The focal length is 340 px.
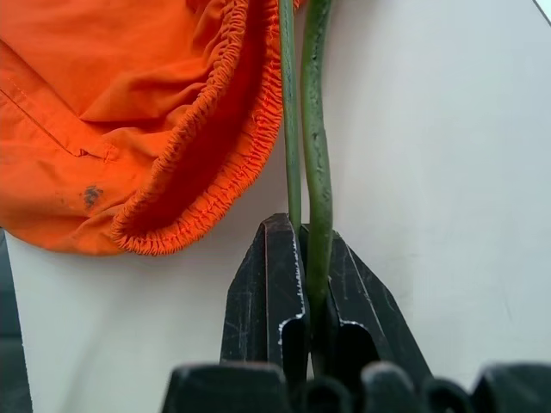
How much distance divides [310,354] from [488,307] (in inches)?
5.64

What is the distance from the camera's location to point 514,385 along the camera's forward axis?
0.05 meters

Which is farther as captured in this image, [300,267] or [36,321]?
[36,321]

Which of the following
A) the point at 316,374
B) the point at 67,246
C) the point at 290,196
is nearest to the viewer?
the point at 316,374

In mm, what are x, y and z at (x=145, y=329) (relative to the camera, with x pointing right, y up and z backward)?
(-61, -60, -161)

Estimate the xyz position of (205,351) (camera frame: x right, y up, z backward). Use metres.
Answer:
(-0.032, -0.069, -0.159)

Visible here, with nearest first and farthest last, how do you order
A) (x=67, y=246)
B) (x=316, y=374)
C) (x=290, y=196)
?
(x=316, y=374), (x=290, y=196), (x=67, y=246)

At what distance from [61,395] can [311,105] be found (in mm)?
175

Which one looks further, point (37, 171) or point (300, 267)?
point (37, 171)

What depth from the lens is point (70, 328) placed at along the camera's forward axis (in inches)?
6.34

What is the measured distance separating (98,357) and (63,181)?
0.275 ft

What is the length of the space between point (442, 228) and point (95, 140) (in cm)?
18.3

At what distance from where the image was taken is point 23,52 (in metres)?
0.18

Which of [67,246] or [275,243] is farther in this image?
[67,246]

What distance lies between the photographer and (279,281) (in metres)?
0.06

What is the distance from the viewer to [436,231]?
0.579ft

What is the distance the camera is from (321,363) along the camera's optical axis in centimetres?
6.3

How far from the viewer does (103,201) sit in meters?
0.15

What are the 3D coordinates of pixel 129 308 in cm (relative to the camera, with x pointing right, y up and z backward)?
(-6.9, -5.0, -16.2)

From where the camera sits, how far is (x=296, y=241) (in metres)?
0.07

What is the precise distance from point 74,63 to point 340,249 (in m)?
0.18

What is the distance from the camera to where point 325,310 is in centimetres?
6.4
